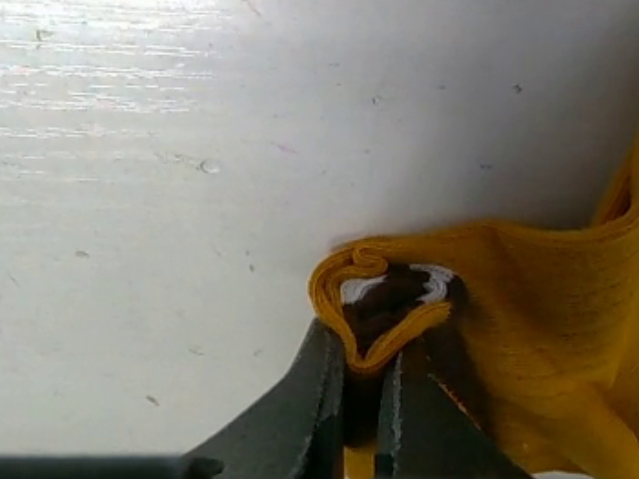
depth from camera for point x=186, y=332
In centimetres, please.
approximately 17.0 centimetres
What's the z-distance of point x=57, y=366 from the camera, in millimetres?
approximately 181 millimetres
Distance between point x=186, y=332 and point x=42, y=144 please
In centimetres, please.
approximately 5.5 centimetres
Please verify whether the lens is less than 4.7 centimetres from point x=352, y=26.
no
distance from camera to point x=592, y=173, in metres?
approximately 0.133 metres
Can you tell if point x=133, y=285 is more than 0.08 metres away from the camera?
yes
